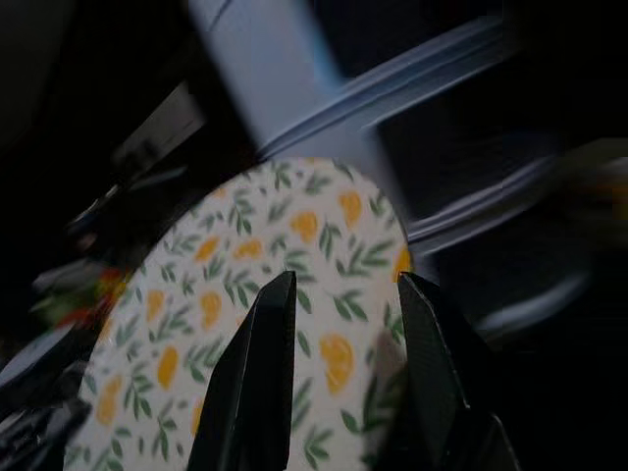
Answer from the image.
Depth to the patterned plate at (x=244, y=284), please. [millimeters]
around 194 mm
Give me the depth of the point at (x=225, y=211). [millimeters]
around 239 mm
What distance separates the point at (x=400, y=255) from the camera (millimeters)?
around 147 mm
